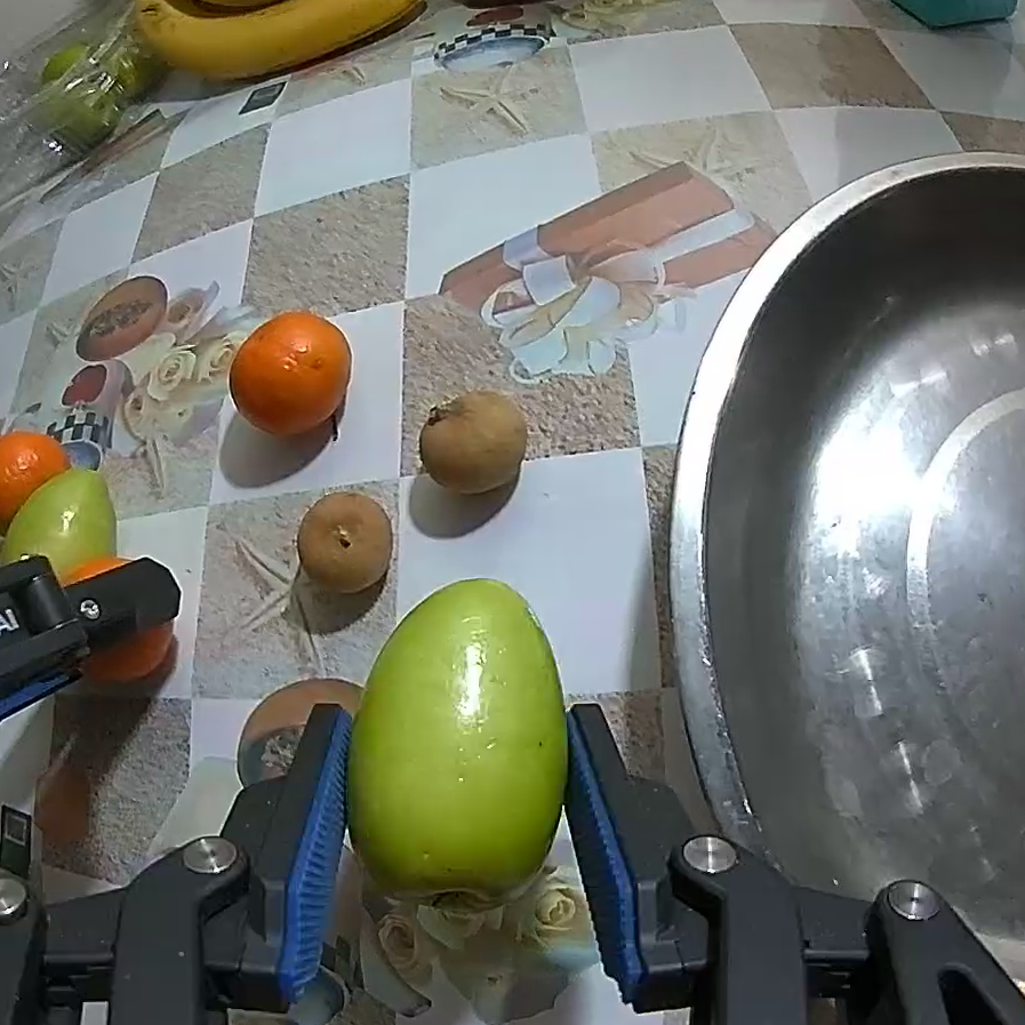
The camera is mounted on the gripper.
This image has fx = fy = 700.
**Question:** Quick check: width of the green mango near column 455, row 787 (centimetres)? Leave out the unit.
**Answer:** 3.4

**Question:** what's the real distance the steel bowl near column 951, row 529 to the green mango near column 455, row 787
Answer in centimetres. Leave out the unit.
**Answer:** 13.7

